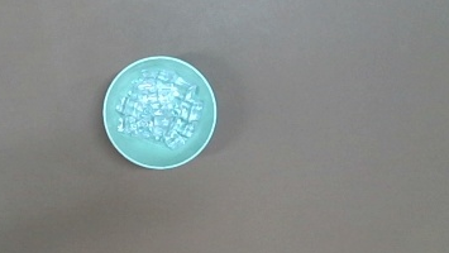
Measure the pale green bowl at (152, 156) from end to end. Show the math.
Real span ≈ 13.7 cm
Opposite edges: (159, 56), (159, 168)
Apparent span = 168 - 56 = 112 px
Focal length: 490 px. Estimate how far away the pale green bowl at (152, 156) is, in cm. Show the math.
Depth = focal length * real span / apparent span = 490 * 13.7 / 112 = 59.9 cm
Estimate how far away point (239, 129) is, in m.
0.635
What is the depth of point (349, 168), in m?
0.646
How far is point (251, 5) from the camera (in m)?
0.614
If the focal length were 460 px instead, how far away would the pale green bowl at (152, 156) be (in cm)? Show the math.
Depth = focal length * real span / apparent span = 460 * 13.7 / 112 = 56.3 cm
